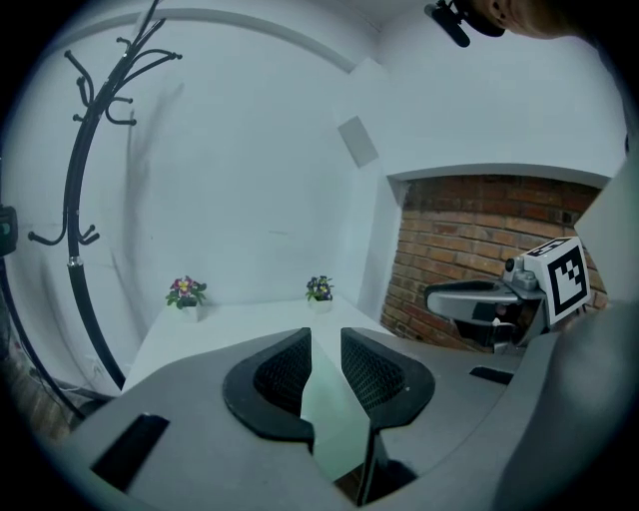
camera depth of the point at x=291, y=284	666 mm
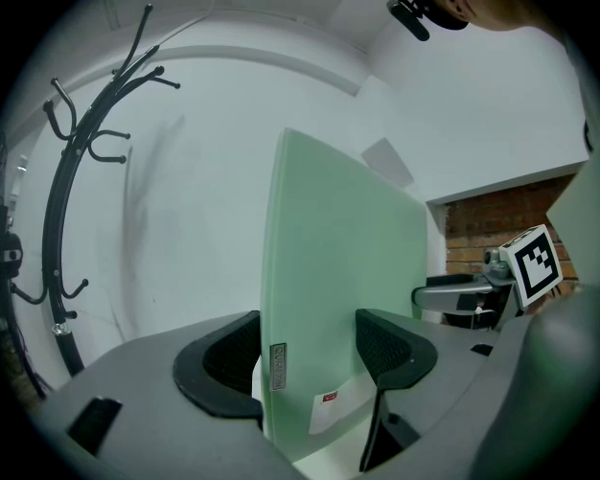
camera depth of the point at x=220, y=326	76 mm
